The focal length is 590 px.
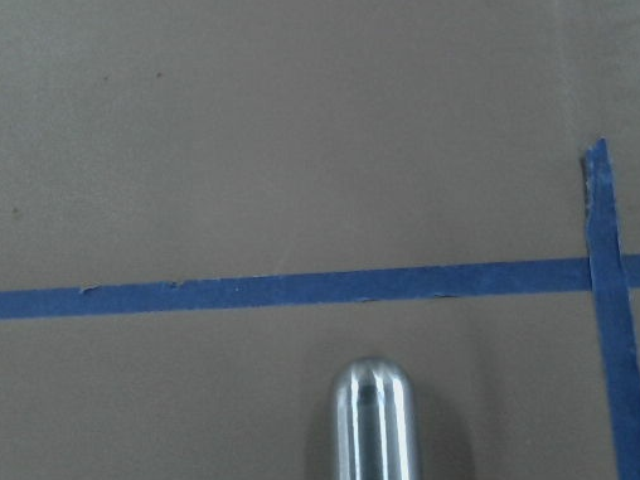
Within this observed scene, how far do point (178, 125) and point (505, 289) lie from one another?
0.12 m

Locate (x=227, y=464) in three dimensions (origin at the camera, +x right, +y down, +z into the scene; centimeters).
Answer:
(-2.8, 6.8, 17.9)

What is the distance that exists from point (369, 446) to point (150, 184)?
0.12 m

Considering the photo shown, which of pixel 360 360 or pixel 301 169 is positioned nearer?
pixel 360 360

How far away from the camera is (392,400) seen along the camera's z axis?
16.7 cm

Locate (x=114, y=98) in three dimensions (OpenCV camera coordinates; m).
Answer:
(-0.076, -0.052, 0.218)

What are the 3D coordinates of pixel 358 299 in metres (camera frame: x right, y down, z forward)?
(0.012, 0.019, 0.183)

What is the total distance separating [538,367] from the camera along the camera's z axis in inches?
6.63

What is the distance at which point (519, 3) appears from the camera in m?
0.20

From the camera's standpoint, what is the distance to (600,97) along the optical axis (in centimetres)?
18.2

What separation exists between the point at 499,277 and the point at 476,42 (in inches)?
3.15

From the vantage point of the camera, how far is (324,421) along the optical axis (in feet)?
0.58

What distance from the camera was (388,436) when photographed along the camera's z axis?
0.16 meters

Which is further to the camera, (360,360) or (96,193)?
(96,193)

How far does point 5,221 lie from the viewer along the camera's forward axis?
0.21 meters

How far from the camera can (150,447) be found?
0.607ft

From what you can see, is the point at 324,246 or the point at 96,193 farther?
the point at 96,193

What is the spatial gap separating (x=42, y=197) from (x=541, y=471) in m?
0.19

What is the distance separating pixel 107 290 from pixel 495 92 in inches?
5.71

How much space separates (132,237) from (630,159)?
163 mm

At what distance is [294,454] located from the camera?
0.18 metres
